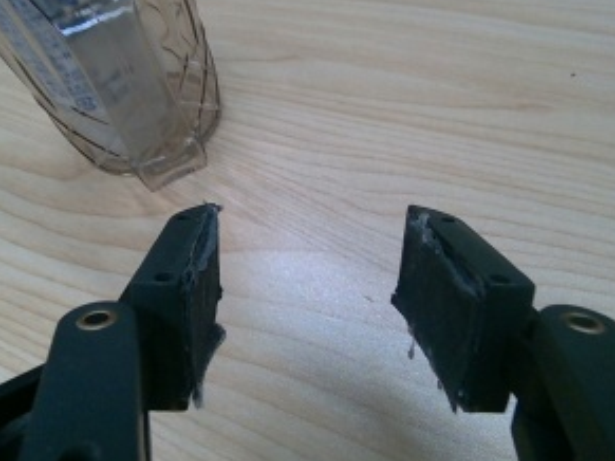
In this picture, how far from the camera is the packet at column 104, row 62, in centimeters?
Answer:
14.3 cm
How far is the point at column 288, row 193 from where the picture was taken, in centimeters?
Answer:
17.8 cm
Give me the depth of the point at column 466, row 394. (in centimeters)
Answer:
8.0 cm
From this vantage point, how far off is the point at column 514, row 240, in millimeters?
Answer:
157 mm
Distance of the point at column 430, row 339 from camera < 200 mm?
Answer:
Yep
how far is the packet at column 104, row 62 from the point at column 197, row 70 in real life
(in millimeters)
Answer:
40 mm
